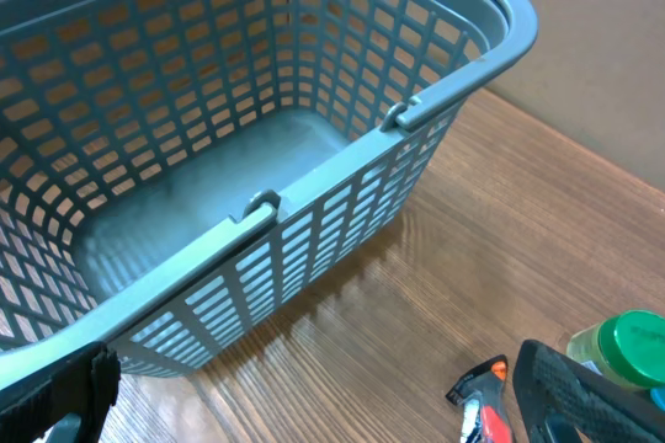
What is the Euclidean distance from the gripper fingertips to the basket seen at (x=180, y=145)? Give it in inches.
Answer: About 17.7in.
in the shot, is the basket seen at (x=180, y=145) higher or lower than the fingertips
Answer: In the shot, the basket seen at (x=180, y=145) appears higher than the fingertips.
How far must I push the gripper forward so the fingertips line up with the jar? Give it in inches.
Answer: Approximately 7.8in.
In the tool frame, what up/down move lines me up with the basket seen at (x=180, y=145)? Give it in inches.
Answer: It's 2.3in down in the gripper's frame.
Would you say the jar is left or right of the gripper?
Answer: From what I can see, right.
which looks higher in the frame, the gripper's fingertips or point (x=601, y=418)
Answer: In the frame, the gripper's fingertips appear higher than point (x=601, y=418).
